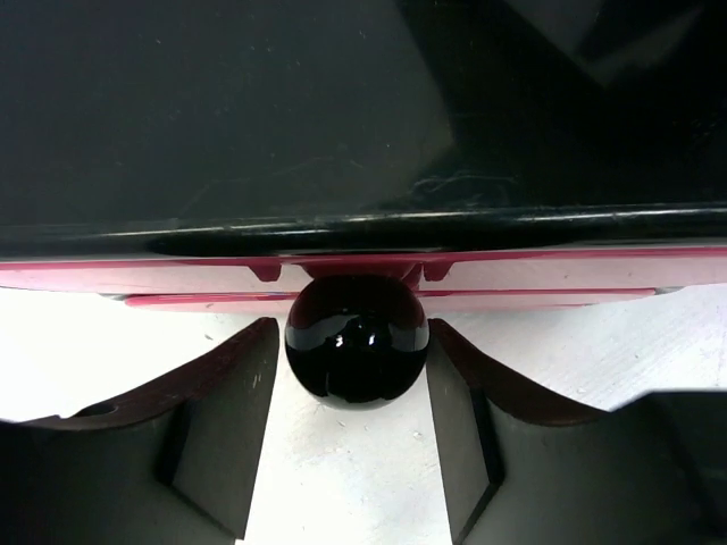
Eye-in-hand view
**Question:** Is the surface at (306, 361) nearer the camera than the surface at (610, 251), or is it the reverse?
**Answer:** Weighing the surface at (306, 361) against the surface at (610, 251) for camera distance, the nearer is the surface at (610, 251).

**Question:** the depth at the surface at (46, 119)?
**Answer:** In camera coordinates, the surface at (46, 119) has a depth of 6.9 centimeters.

**Question:** What's the camera's distance to the surface at (95, 59)?
**Answer:** In camera coordinates, the surface at (95, 59) has a depth of 6.9 centimeters.

**Question:** Tell me the distance from the viewpoint to the surface at (161, 128).
**Answer:** The image puts the surface at (161, 128) at a depth of 6.6 centimeters.

**Question:** What's the as-the-crow-flies distance from the surface at (161, 128) to the surface at (543, 326)?
**Answer:** The straight-line distance between the surface at (161, 128) and the surface at (543, 326) is 21.5 centimeters.

**Question:** Which is the more faraway one, the surface at (167, 393) or the surface at (543, 326)?
**Answer:** Between the surface at (167, 393) and the surface at (543, 326), the greater distance from the camera belongs to the surface at (543, 326).

